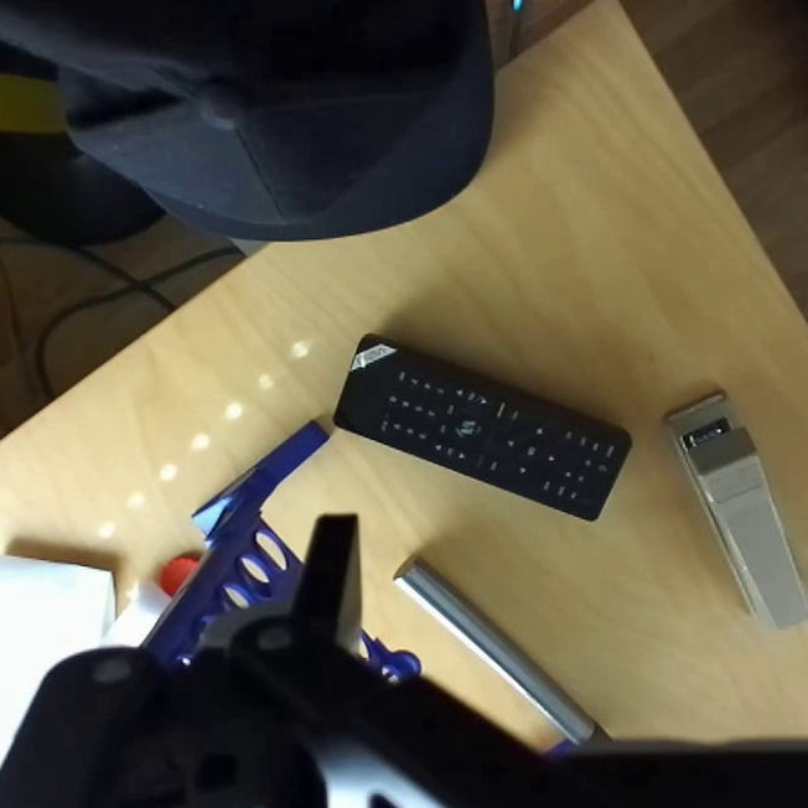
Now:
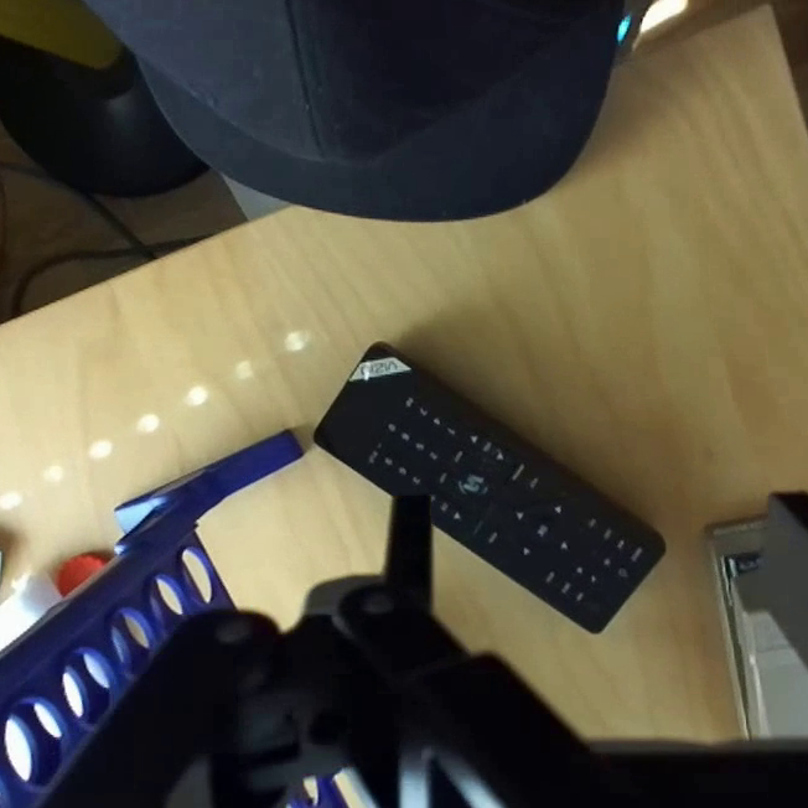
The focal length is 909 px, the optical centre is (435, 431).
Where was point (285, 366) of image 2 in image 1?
[297, 371]
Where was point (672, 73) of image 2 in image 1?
[547, 64]
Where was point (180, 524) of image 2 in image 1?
[248, 515]
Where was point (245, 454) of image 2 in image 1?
[283, 447]
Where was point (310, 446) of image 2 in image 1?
[333, 429]
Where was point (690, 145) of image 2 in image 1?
[574, 116]
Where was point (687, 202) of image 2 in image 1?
[582, 162]
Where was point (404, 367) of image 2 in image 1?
[391, 349]
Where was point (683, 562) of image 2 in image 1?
[651, 447]
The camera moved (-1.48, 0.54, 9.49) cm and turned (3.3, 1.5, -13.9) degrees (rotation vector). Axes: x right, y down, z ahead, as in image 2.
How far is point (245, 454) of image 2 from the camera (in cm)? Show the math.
Match in image 1: (283, 447)
Lens distortion: small
With the camera's turn undone = (283, 447) rotated by (-3.3, -1.5, 13.9) degrees = (253, 459)
Shift in x = 253 - 245 = 8 px, too small to triangulate
Depth by eye: about 42.9 cm
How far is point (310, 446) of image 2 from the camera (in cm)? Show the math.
Match in image 1: (333, 429)
Lens distortion: small
With the camera's turn undone = (333, 429) rotated by (-3.3, -1.5, 13.9) degrees = (306, 454)
Shift in y = 454 - 446 = 8 px, too small to triangulate
Depth by eye: about 43.2 cm
